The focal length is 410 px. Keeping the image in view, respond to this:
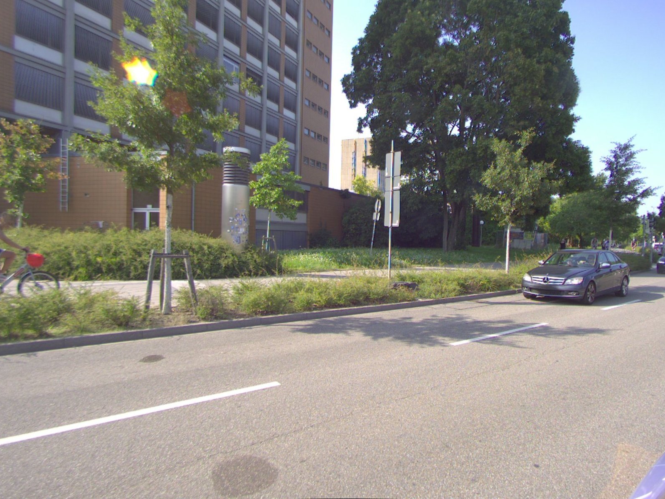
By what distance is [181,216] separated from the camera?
20.8 meters

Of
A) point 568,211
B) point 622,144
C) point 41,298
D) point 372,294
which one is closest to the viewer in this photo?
point 41,298

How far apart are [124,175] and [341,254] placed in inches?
536

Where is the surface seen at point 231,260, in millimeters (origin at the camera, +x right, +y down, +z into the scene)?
(-3275, 363, 13574)

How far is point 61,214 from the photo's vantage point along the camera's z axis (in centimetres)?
2269

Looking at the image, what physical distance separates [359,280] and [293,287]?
176cm

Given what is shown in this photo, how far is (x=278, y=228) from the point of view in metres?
27.5

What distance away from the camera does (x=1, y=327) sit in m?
5.96

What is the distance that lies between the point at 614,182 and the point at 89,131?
23717 mm

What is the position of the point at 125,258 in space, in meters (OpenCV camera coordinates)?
(-6.04, 0.26, 12.34)

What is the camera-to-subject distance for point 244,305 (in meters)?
8.31

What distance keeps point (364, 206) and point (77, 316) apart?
1146 inches

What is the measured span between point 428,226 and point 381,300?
3069 cm

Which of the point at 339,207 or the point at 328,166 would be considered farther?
the point at 328,166

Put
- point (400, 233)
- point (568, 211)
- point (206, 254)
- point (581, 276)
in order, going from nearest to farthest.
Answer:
point (581, 276) → point (206, 254) → point (400, 233) → point (568, 211)

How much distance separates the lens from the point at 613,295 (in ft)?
39.7

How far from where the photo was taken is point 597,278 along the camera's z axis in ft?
35.1

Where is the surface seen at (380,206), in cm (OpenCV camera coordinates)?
(479, -417, 4092)

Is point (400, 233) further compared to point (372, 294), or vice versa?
point (400, 233)

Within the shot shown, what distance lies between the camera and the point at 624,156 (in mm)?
21479

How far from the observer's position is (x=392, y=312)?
351 inches

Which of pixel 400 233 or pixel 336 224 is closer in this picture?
pixel 336 224

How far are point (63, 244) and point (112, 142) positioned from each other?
22.7ft
